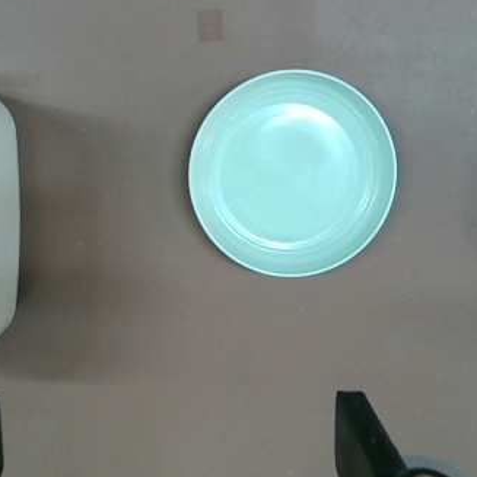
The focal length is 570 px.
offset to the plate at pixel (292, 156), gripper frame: right by 9.3 cm / up by 6.3 cm / forward by 39.6 cm
